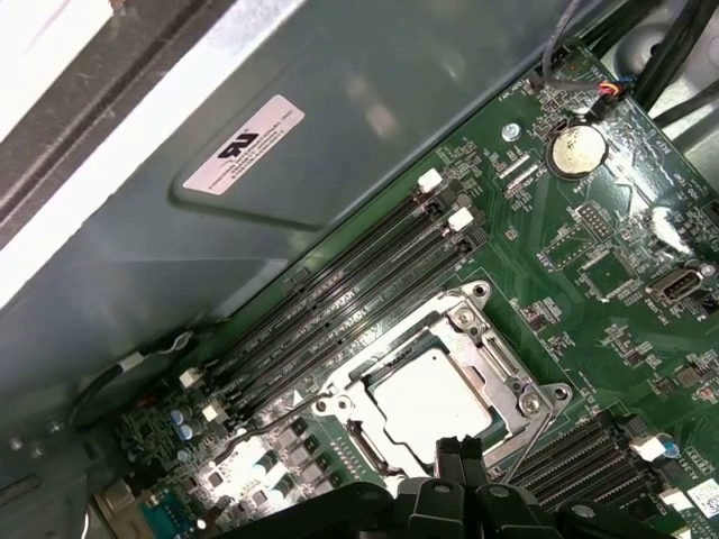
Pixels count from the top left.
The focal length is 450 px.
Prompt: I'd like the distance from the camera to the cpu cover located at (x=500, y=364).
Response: Approximately 18.7 centimeters.

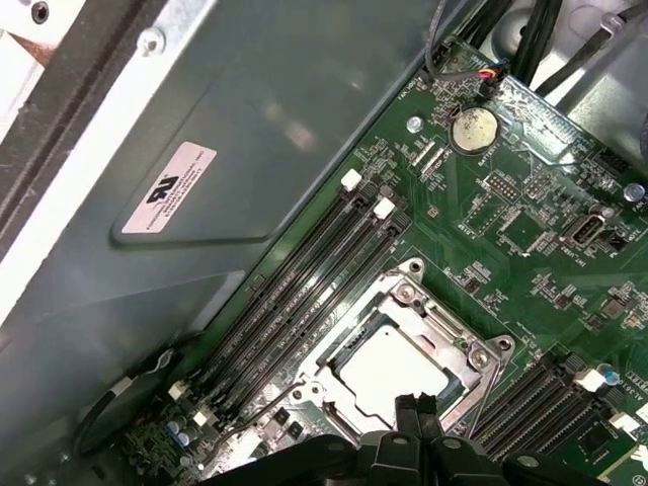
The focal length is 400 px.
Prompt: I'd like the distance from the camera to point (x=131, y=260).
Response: Approximately 11.4 centimeters.

